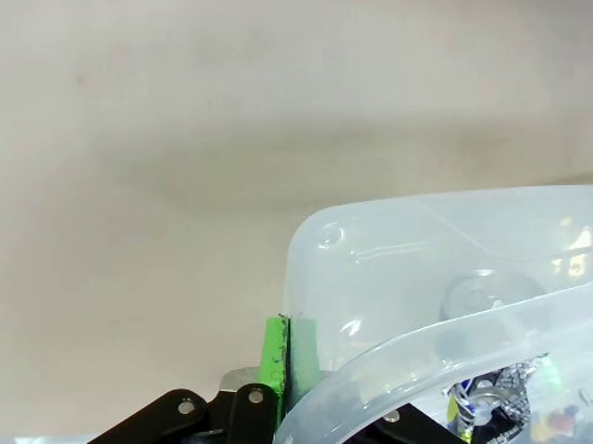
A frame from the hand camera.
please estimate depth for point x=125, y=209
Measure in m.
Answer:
Approximately 0.320 m.
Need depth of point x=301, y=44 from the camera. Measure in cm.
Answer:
30.8 cm or so.
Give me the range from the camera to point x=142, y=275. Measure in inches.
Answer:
Depth: 13.4 in.
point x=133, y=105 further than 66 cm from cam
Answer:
Nope.
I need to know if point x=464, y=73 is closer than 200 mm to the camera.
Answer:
Nope.
